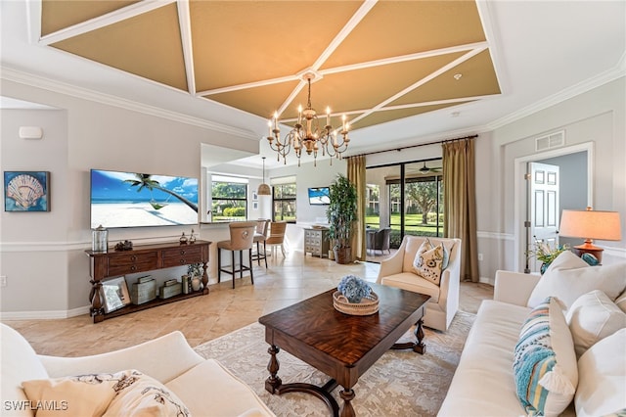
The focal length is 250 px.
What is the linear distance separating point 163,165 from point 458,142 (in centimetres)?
491

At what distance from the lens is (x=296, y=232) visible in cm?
767

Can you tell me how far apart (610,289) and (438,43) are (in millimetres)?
2124

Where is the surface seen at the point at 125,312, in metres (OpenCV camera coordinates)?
(-2.24, 1.25, 3.03)

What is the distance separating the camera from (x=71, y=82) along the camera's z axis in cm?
284

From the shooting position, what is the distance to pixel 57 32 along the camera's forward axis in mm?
2021

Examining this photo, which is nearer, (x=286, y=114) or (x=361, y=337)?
(x=361, y=337)

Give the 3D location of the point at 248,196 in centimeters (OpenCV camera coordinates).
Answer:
(-210, -40, 828)

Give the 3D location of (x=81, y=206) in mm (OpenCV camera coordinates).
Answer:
(-2817, -30, 3080)

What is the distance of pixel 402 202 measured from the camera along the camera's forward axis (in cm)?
559

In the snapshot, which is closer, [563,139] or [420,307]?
[420,307]

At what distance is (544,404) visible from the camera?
944mm

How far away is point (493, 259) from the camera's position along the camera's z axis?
4293mm

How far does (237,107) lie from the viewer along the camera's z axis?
3479 mm

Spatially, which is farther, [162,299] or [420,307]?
[162,299]

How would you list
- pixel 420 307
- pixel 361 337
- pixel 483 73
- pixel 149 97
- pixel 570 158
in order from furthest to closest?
pixel 570 158 > pixel 149 97 > pixel 483 73 > pixel 420 307 > pixel 361 337

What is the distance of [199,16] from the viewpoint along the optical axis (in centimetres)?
185

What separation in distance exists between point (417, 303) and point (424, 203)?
13.3 feet

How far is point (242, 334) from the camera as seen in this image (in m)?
2.60

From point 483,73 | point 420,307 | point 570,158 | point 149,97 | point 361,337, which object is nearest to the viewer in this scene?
point 361,337

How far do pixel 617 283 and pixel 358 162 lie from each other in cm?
479

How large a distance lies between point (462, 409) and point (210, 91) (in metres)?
3.46

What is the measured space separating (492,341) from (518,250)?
10.6 ft
